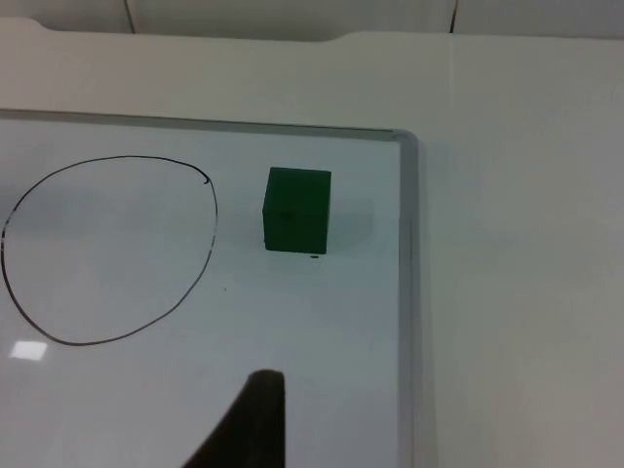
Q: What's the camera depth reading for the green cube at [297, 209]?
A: The green cube at [297, 209] sits about 45.3 cm away.
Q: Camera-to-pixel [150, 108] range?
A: About 62.8 cm.
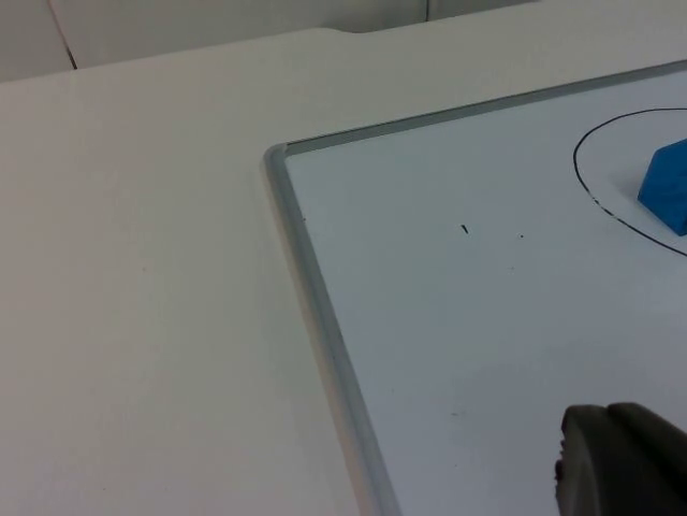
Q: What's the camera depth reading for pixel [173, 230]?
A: Pixel [173, 230] sits about 53.7 cm away.
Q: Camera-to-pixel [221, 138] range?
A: About 61.4 cm.
